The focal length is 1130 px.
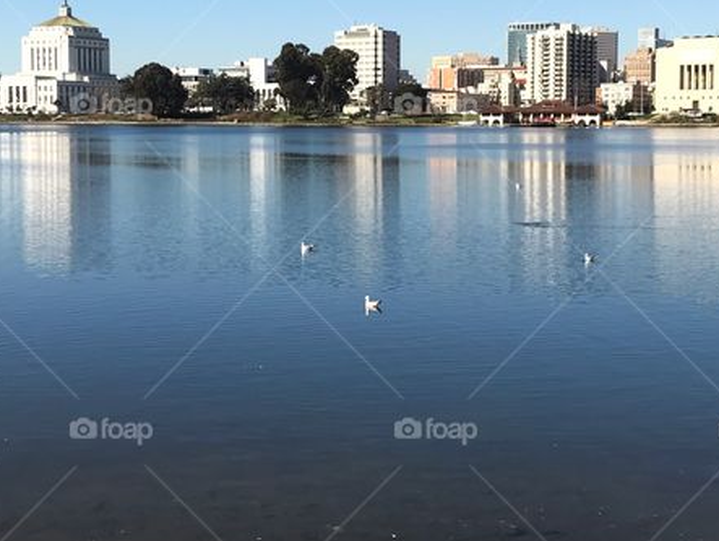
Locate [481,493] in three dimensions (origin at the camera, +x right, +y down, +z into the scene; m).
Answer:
(1.35, 2.45, 12.64)

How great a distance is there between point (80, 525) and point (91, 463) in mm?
2110

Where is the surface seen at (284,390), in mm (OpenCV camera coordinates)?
(-1138, 1836, 17602)

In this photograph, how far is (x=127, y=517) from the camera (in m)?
12.1

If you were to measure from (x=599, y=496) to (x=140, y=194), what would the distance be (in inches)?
1919

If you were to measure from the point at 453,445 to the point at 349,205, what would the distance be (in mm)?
37751

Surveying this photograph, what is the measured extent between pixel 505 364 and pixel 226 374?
466 cm

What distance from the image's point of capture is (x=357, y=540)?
1129 centimetres

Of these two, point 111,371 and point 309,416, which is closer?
point 309,416

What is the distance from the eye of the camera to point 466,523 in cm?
1169

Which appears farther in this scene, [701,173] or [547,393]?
[701,173]

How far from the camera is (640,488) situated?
41.6ft

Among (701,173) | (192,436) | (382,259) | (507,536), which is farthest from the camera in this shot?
(701,173)

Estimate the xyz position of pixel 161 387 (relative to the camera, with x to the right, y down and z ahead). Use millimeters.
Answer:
(-3073, 1808, 17912)

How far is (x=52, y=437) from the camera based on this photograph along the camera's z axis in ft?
49.8

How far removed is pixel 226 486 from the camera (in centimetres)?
1302

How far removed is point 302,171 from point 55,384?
201 feet

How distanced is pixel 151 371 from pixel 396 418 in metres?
5.06

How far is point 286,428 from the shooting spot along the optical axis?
15.5 meters

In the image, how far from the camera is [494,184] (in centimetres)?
6550

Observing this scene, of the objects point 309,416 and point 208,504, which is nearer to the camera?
point 208,504

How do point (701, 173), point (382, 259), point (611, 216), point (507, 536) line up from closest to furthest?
point (507, 536), point (382, 259), point (611, 216), point (701, 173)

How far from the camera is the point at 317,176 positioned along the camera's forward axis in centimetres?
7331
